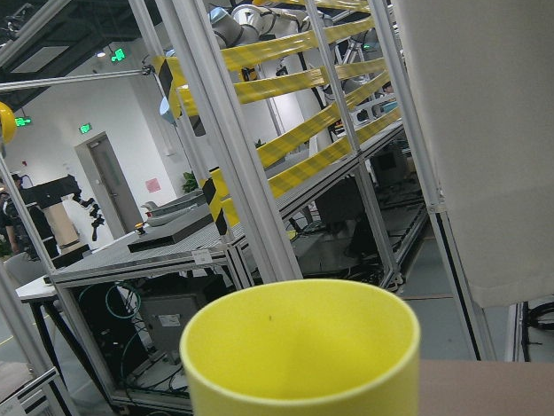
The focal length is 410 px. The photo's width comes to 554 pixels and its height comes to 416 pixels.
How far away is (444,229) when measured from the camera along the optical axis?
946 millimetres

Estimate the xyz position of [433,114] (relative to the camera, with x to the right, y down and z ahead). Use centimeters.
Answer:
(32.9, -19.6, 86.9)

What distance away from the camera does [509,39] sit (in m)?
0.78

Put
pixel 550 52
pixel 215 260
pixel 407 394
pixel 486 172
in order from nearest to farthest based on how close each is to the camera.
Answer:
1. pixel 407 394
2. pixel 550 52
3. pixel 486 172
4. pixel 215 260

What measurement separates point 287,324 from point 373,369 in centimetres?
3.7

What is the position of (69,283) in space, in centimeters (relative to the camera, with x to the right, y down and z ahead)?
(-96.0, 34.9, 189.9)

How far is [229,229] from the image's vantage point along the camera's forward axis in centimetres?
131.6

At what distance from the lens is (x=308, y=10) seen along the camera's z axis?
2.11 metres

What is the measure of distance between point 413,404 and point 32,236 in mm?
2162

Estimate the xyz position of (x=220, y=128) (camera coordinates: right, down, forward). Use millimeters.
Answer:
(-55, -78, 402)

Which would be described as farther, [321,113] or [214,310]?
[321,113]

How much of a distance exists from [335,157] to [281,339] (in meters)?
1.97

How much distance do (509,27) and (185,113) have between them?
33.89 inches

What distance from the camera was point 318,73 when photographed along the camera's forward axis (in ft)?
6.87

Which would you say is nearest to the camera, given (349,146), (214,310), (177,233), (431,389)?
(214,310)

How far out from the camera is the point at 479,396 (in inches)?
13.17

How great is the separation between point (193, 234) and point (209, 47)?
132.2 cm

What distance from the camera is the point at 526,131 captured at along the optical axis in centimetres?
80.2

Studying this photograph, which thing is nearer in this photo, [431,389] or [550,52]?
[431,389]

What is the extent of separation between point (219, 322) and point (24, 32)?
5.523 feet

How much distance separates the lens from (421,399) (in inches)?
13.88

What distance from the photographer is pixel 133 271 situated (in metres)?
1.62

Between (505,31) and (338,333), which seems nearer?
(338,333)
